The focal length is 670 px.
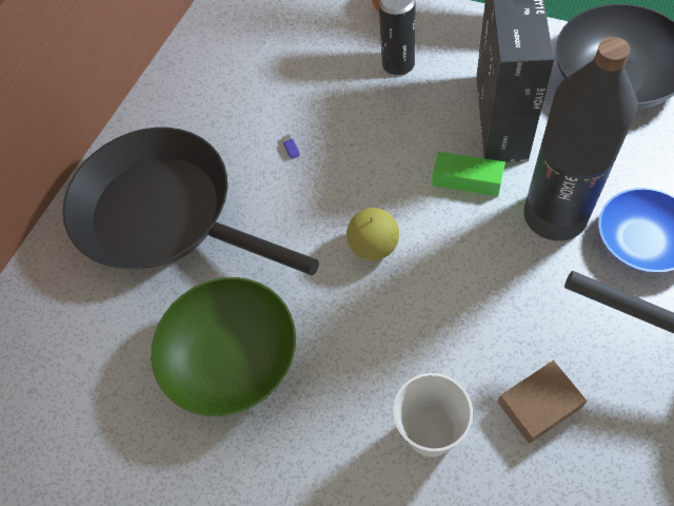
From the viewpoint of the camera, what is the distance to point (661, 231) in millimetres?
902

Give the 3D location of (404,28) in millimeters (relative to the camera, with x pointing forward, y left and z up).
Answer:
(994, -100, 330)

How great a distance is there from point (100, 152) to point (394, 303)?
496 millimetres

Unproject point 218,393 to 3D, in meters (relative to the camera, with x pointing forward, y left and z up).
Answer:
(0.854, 0.150, -0.178)

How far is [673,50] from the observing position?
3.328 ft

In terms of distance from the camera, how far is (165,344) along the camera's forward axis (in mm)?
867

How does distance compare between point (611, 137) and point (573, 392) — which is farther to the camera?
point (573, 392)

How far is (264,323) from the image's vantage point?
0.89 metres

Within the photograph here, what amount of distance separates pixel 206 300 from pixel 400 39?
1.578 feet

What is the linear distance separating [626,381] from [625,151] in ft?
1.14

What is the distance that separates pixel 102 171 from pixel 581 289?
2.306ft

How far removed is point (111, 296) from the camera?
3.095 feet

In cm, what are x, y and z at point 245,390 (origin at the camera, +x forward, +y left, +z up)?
(85.2, 11.5, -17.3)

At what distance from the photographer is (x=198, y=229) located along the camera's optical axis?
97.7cm

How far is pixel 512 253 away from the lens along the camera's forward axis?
2.996ft

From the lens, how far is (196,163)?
1.03 metres

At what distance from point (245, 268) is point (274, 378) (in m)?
0.18

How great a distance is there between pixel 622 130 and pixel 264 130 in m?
0.54

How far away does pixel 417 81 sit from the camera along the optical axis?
1073 millimetres
